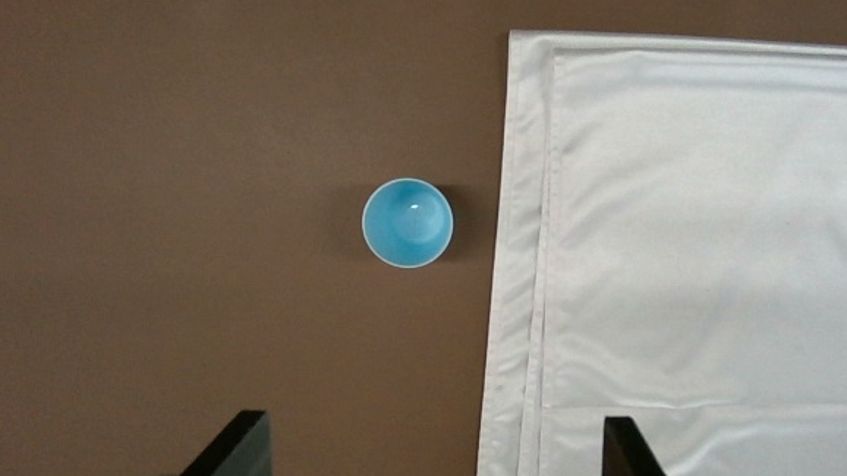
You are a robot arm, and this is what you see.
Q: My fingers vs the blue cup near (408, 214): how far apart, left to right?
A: 5.5 centimetres left
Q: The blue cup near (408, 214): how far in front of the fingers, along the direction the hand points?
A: 40.3 centimetres
